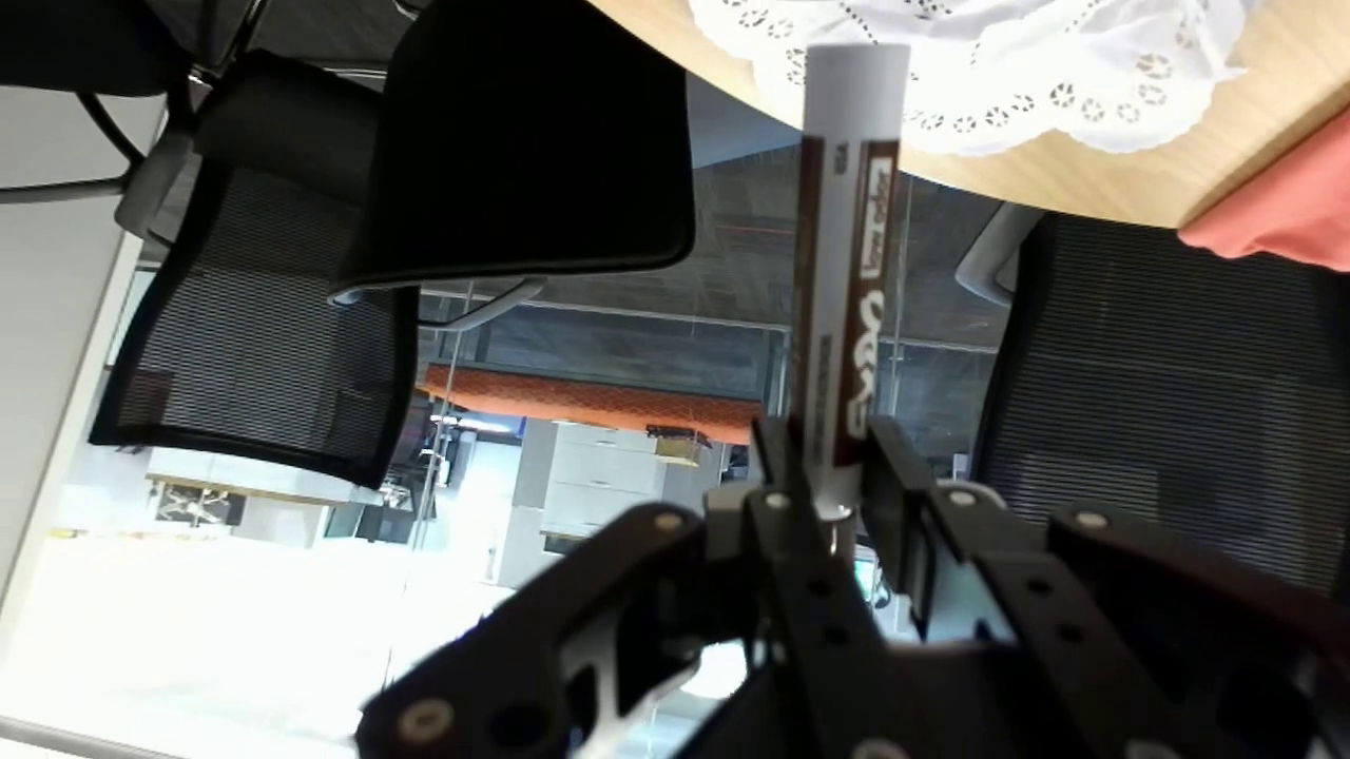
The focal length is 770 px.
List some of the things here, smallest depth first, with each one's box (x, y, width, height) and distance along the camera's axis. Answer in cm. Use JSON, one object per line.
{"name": "white lace doily", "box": [689, 0, 571, 155], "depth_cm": 36.4}
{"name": "orange cloth", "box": [1179, 111, 171, 160], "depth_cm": 43.8}
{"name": "black mesh chair", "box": [335, 0, 359, 330], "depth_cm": 59.9}
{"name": "black mesh chair", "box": [972, 215, 378, 380], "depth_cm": 86.7}
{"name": "black mesh chair", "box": [91, 51, 326, 436], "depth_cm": 135.3}
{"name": "orange cloth", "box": [420, 365, 340, 79], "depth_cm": 412.5}
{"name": "white cabinet", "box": [541, 425, 125, 112], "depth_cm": 495.3}

